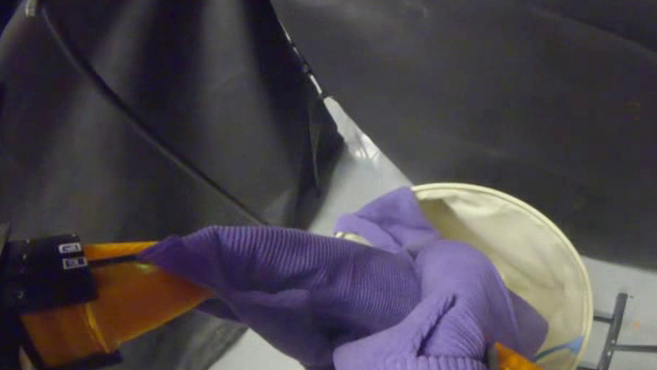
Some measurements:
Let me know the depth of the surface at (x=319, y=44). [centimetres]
44.7
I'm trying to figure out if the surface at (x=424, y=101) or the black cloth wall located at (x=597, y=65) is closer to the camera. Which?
black cloth wall located at (x=597, y=65)
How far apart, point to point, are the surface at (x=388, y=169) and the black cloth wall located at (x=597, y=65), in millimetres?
509
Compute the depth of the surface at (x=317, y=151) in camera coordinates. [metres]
0.729
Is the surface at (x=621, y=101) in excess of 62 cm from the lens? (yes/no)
no
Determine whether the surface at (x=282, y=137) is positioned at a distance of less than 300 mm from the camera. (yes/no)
no
